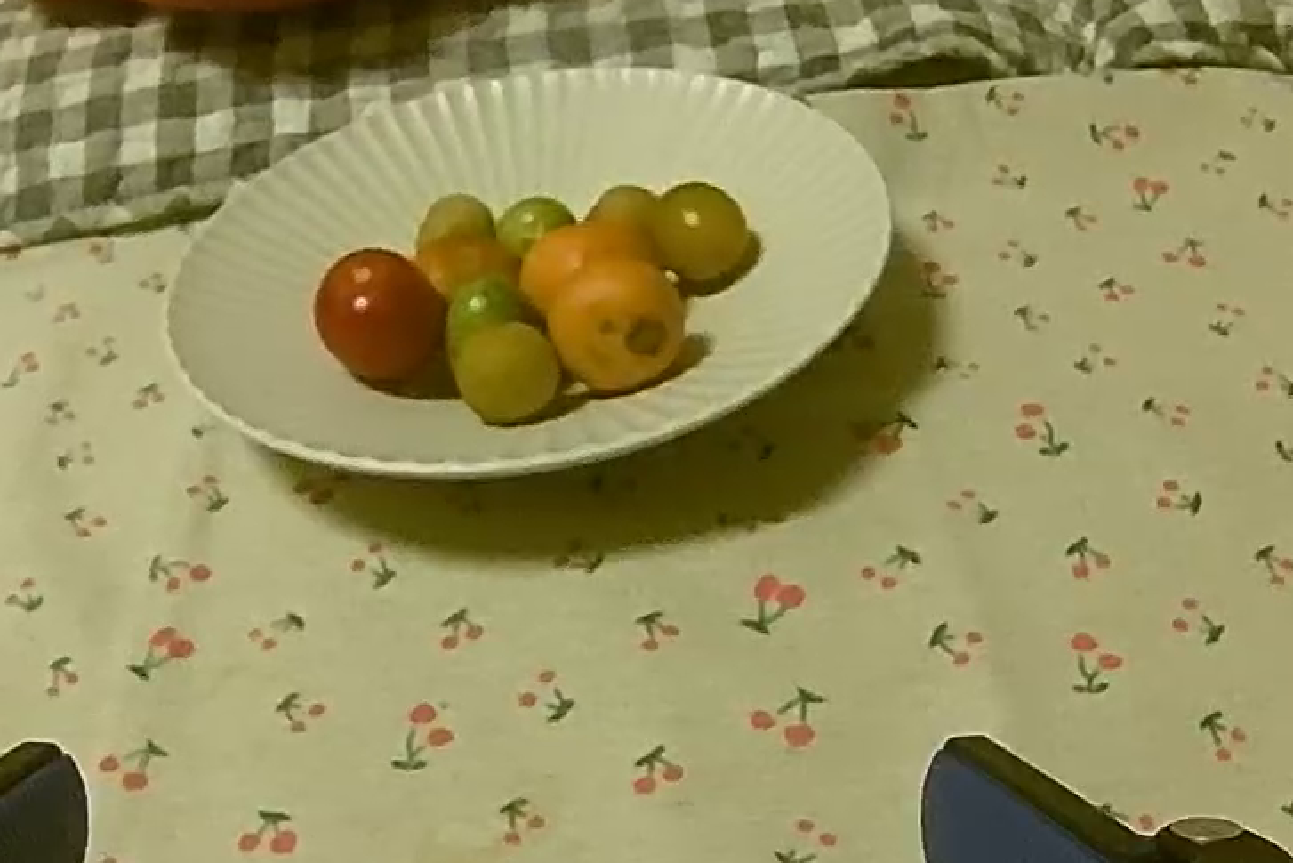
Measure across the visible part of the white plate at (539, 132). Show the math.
Real span ~ 20.9 cm
Opposite edges: (167, 317), (889, 229)
Span in pixels = sqrt((889 - 167)**2 + (317 - 229)**2) = 727 px
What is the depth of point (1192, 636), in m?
0.27
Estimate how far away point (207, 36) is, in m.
0.51
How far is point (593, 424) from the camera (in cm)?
33.6
